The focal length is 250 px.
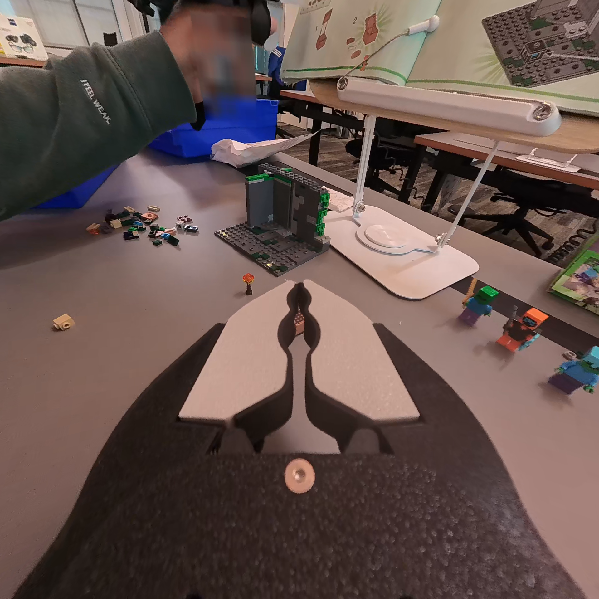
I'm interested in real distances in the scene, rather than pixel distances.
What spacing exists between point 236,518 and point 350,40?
1.304 ft

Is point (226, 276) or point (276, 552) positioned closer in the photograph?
point (276, 552)

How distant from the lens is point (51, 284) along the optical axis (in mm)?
250

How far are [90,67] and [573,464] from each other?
51.1 centimetres

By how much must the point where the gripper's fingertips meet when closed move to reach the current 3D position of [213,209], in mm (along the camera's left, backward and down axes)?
(140, -263, -138)

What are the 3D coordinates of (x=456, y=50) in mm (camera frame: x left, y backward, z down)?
(-142, -228, -226)

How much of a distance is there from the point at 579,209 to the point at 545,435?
152.2 centimetres

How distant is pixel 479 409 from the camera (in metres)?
0.19

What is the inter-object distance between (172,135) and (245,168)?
15.1cm

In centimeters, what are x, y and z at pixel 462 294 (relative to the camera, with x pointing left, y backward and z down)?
(-19.4, -29.8, -0.6)

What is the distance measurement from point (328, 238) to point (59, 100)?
299 mm

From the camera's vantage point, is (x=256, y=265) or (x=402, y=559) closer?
(x=402, y=559)

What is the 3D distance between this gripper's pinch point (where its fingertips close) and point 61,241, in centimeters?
33.6

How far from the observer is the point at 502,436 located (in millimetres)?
179

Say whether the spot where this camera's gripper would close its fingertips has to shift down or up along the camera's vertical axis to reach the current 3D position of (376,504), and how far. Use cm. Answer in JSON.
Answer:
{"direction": "down", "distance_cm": 4.6}

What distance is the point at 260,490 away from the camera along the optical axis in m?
0.05

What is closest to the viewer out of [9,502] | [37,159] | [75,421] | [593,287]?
[9,502]

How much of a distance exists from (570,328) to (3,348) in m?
0.53

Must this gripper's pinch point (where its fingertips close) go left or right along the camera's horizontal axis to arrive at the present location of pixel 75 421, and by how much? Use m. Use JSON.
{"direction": "left", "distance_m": 0.144}

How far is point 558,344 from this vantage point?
251 mm

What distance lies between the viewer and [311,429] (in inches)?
6.71

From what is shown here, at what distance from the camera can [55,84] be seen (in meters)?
0.24

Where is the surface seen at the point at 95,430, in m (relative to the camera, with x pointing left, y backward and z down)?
(0.128, -0.158, 0.082)

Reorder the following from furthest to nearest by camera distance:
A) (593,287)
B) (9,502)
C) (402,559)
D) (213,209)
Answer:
(213,209), (593,287), (9,502), (402,559)

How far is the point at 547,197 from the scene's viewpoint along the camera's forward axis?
4.134 feet

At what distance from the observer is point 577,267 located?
0.947 feet

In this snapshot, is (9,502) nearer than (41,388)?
Yes
